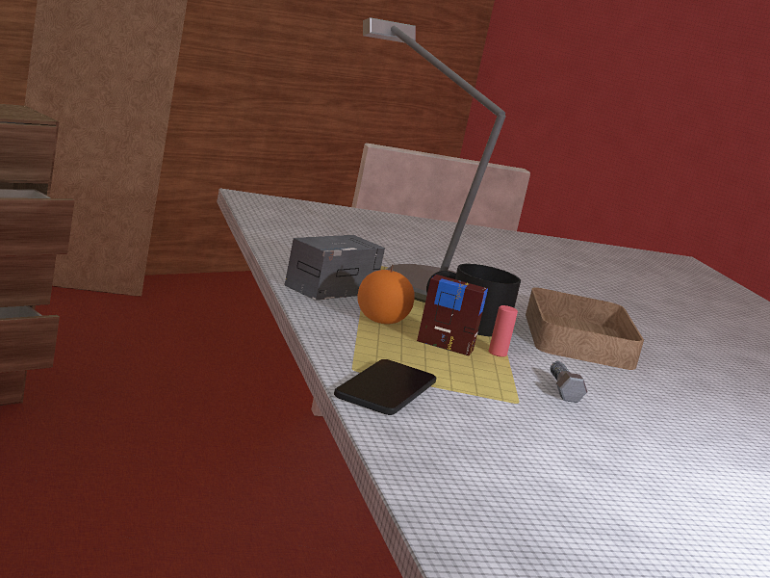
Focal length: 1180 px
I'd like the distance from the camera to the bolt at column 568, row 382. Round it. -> 1.4 m
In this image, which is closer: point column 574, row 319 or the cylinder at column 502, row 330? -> the cylinder at column 502, row 330
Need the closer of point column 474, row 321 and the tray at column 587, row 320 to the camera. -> point column 474, row 321
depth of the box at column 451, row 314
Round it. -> 1.5 m
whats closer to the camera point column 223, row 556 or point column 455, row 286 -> point column 455, row 286
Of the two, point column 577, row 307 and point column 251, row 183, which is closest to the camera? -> point column 577, row 307
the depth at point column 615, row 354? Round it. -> 1.6 m
